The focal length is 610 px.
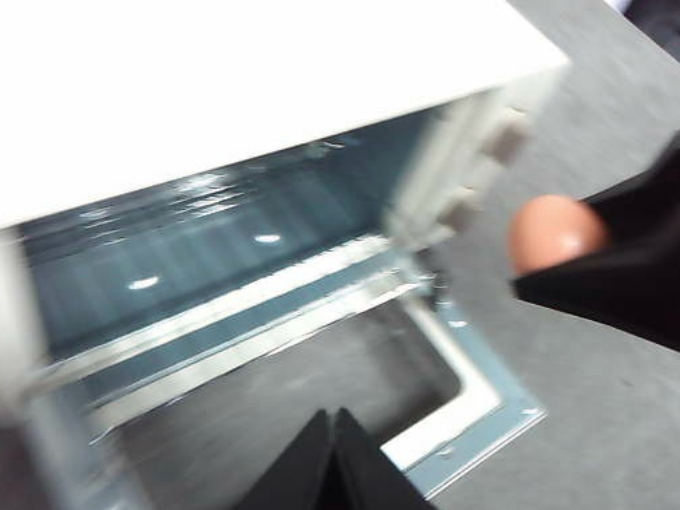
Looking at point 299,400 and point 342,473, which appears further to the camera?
point 299,400

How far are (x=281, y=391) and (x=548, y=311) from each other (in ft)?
0.849

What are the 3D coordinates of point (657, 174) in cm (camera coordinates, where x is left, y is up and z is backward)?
(-14.0, 3.5, -27.3)

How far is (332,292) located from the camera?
1.460ft

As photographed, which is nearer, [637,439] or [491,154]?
[491,154]

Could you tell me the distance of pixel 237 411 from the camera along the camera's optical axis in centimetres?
40.8

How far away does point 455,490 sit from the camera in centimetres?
41.7

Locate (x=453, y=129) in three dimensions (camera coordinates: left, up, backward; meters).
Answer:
(-0.068, 0.076, -0.371)

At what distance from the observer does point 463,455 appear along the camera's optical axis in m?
0.390

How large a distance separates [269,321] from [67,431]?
0.466ft

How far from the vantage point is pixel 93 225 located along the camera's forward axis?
42.8 centimetres

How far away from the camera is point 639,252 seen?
0.242 m

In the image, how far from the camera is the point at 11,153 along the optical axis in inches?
9.00

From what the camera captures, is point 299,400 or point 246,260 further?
point 246,260

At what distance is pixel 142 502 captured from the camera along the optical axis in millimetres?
358

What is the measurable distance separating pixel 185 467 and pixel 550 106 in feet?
1.934

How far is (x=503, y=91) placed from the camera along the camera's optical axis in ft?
1.211

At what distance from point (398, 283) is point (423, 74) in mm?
189

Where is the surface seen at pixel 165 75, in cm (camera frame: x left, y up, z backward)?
(7.9, 8.1, -27.7)

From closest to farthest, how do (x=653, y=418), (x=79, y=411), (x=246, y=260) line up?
(x=79, y=411) < (x=246, y=260) < (x=653, y=418)

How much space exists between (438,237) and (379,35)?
0.205 m

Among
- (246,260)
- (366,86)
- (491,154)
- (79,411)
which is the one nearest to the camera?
(366,86)

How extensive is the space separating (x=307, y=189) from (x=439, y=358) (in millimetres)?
179
